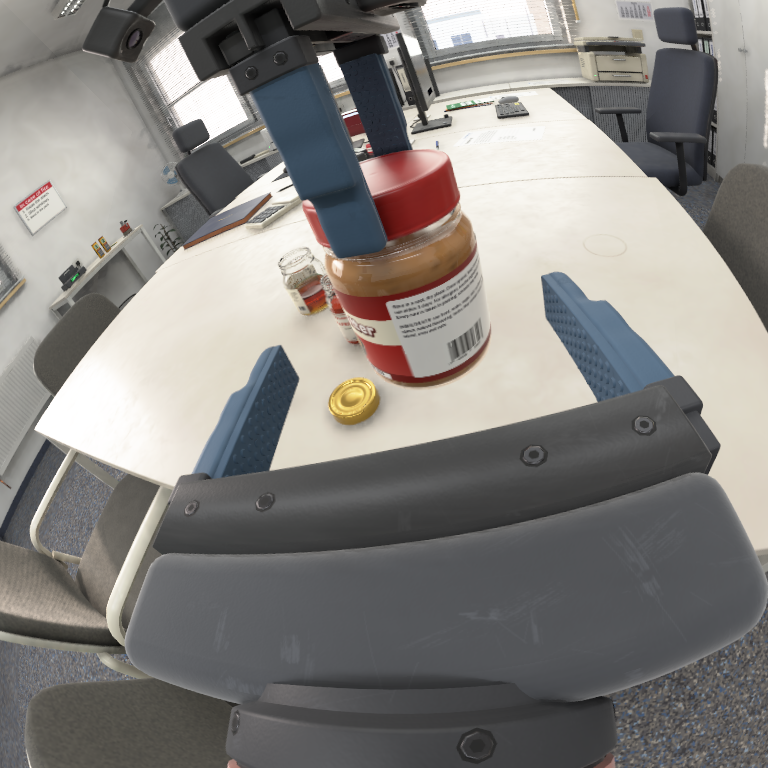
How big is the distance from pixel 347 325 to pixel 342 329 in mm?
14

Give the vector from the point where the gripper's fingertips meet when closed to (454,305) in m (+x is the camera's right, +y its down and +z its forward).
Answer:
(0.021, -0.014, 0.018)

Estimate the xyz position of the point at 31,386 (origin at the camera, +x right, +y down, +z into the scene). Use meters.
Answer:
(-2.875, 0.020, 2.076)

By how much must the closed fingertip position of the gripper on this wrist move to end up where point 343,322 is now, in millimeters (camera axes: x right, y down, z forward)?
(-62, -54, 310)

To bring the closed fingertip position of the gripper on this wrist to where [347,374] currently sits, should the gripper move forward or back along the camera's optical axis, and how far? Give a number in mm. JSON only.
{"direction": "forward", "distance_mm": 310}

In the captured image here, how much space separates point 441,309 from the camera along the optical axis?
0.546 ft

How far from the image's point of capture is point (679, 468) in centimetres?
4.4

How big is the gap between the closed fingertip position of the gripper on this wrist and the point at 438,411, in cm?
23.7

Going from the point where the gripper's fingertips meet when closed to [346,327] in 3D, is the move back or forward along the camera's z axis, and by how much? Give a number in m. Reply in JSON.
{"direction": "forward", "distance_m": 0.316}

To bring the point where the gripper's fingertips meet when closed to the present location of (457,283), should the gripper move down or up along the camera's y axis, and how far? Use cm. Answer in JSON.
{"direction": "up", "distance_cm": 2.3}

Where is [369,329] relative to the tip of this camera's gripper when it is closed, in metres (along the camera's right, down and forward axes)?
(-0.018, -0.004, 0.031)

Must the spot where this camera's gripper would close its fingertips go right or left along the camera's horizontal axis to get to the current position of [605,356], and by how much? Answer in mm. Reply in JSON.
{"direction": "right", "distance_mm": 48}

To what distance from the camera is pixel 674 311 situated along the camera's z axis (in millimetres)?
351

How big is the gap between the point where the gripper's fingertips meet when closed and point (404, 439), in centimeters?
23.2

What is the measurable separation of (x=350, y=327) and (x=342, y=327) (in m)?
0.012

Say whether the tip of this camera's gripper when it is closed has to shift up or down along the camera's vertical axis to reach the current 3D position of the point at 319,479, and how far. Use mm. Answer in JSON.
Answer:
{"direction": "down", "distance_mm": 41}

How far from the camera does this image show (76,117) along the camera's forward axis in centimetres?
206.5

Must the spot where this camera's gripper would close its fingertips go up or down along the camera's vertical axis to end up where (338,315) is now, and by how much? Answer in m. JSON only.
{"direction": "up", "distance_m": 0.062}

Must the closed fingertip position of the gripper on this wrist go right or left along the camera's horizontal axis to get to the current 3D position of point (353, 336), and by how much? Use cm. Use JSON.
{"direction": "left", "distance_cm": 5.1}

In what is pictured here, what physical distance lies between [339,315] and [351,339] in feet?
0.136
